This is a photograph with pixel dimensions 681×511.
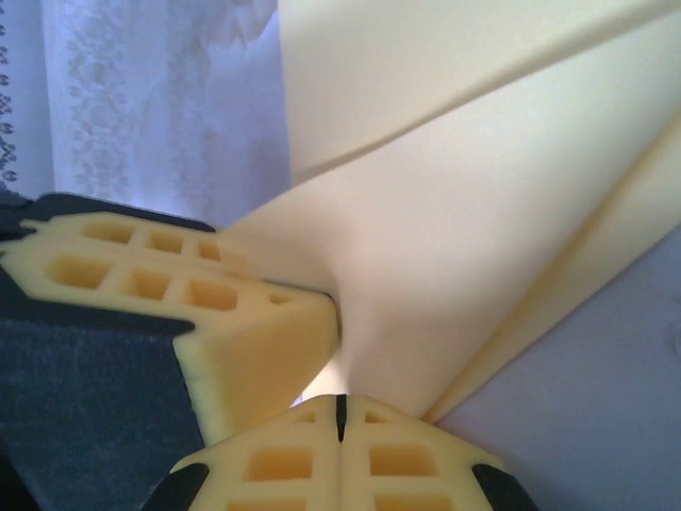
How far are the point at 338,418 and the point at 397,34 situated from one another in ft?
0.244

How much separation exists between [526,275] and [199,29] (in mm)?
149

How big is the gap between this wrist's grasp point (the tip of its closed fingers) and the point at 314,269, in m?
0.034

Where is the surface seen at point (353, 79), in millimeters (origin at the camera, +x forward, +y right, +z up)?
(90, 3, 39)

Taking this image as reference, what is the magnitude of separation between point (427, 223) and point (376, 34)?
0.041 m

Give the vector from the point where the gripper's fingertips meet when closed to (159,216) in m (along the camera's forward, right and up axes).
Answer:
(0.013, -0.047, 0.046)

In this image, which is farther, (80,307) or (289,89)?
(289,89)

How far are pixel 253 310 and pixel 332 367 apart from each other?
0.030 meters

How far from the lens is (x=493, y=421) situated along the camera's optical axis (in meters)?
0.072

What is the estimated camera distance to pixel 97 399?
0.068m

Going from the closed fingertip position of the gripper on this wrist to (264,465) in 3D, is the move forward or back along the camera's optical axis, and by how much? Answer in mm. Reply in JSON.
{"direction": "back", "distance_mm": 22}

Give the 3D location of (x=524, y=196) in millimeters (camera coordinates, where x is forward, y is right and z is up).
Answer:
(62, 27, 10)

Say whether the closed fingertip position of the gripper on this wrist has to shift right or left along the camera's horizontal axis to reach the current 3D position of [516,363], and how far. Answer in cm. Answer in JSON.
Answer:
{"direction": "right", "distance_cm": 2.8}

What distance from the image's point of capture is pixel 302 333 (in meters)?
0.089

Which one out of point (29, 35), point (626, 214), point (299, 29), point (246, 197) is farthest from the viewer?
point (29, 35)

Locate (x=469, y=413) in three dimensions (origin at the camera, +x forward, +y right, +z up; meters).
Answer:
(0.075, 0.023, -0.028)

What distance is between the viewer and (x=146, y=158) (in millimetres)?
214

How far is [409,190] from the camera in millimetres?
76

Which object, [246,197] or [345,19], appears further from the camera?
[246,197]

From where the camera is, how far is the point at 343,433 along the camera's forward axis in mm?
73

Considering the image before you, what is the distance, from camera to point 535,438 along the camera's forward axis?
0.066 meters

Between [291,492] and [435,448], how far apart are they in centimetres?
2.5

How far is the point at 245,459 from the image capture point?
67 mm

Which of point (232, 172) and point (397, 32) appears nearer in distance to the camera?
point (397, 32)

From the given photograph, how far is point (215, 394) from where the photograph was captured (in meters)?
0.073

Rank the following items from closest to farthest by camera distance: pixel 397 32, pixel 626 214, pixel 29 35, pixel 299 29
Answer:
1. pixel 626 214
2. pixel 397 32
3. pixel 299 29
4. pixel 29 35
